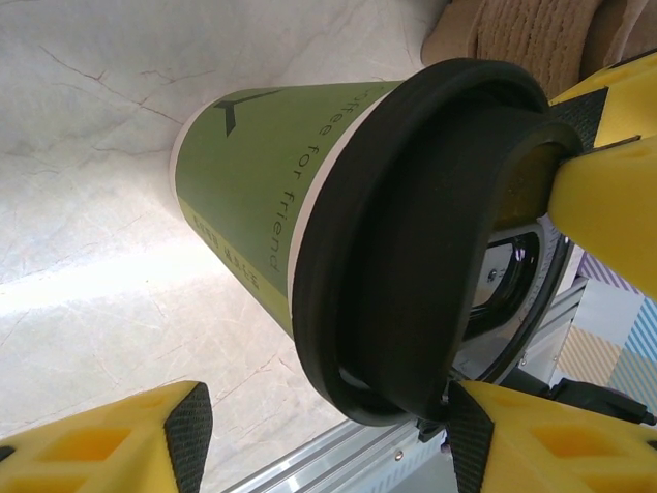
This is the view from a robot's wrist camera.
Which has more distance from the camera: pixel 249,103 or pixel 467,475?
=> pixel 249,103
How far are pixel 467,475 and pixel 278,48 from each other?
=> approx. 16.0 centimetres
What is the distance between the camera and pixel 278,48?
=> approx. 16.5 centimetres
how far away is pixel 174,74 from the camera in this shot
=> approx. 14.3 centimetres
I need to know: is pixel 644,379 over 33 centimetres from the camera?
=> yep
